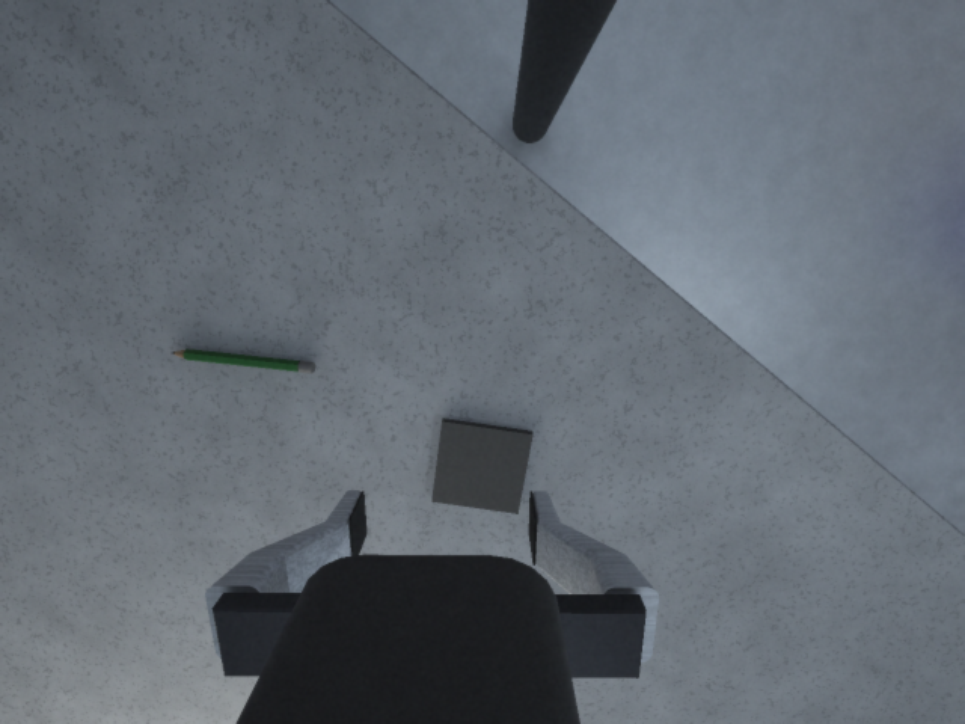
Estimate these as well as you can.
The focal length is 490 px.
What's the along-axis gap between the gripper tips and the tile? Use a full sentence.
The along-axis distance from the fingertips to the tile works out to 0.242m.

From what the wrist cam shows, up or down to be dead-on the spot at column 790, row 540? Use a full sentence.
From the wrist cam's viewpoint, getting the tool on the spot at column 790, row 540 means going down.

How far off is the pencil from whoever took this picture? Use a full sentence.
From the look of it, the pencil is 0.407m from the camera.

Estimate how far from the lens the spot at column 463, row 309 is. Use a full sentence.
The spot at column 463, row 309 appears at a camera distance of 0.399m.

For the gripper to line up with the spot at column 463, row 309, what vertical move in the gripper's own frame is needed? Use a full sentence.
The TCP, moving up or down in the tool frame to center on the spot at column 463, row 309, needs to go 0.027m up.

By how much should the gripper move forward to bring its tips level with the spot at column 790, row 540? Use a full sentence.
Projected onto the approach axis, the distance from the fingertips to the spot at column 790, row 540 comes to 0.242m.

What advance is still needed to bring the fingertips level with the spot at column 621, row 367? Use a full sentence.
The remaining forward travel before the fingers are even with the spot at column 621, row 367 is 0.246m.

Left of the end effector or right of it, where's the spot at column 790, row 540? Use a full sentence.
Relative to the gripper, the spot at column 790, row 540 is on the right.

